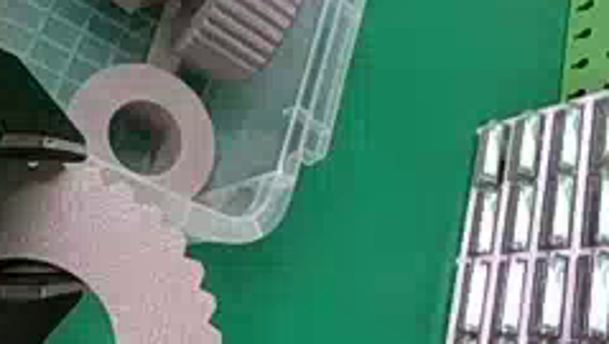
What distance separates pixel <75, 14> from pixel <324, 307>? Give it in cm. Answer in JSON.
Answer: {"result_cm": 30.9}
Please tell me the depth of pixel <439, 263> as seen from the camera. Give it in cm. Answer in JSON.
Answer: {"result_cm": 58.1}
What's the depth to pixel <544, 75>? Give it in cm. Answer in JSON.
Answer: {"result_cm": 76.0}
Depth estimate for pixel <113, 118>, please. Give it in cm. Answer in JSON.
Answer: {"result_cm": 39.0}
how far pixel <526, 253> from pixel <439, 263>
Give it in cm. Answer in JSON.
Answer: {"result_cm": 9.1}
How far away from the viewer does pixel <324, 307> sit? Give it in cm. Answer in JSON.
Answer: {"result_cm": 48.7}
